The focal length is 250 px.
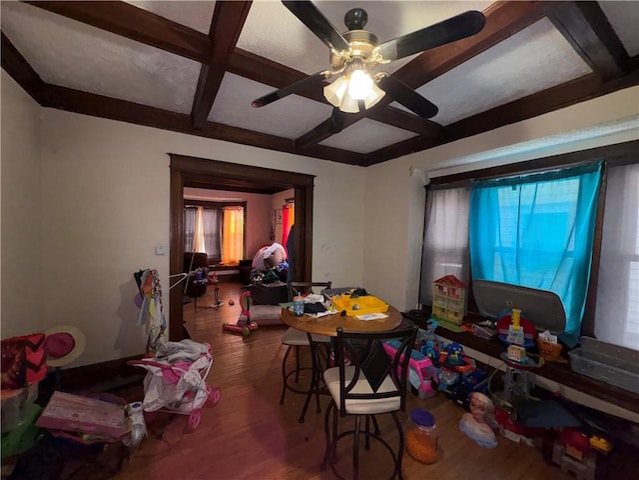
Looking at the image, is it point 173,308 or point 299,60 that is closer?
point 299,60

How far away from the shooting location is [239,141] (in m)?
2.96

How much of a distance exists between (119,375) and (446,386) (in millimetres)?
3119

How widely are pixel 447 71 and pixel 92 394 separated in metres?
3.54

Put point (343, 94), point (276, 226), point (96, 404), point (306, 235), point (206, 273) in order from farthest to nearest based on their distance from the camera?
point (276, 226)
point (206, 273)
point (306, 235)
point (96, 404)
point (343, 94)

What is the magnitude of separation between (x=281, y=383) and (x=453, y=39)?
9.02ft

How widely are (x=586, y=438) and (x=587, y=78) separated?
237cm

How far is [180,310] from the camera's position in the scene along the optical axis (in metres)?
2.82

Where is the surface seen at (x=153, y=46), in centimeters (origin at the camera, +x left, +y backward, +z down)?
(99, -149, -115)

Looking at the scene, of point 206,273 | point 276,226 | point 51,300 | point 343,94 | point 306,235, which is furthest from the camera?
point 276,226

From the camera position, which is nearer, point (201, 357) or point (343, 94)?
point (343, 94)

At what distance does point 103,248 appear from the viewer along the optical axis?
7.71 ft

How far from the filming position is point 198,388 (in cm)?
187

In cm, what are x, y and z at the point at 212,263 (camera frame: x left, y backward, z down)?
(301, -701, 66)

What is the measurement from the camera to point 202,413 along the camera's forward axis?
78.2 inches

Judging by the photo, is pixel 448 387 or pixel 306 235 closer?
pixel 448 387

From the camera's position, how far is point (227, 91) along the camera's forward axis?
2098 mm

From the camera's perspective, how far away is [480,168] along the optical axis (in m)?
2.75

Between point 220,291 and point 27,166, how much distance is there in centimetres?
458

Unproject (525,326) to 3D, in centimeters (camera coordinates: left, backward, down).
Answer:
(-178, -216, 75)

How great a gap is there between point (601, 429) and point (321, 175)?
11.2 ft

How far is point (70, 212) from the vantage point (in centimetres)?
222

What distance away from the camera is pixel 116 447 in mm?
1683
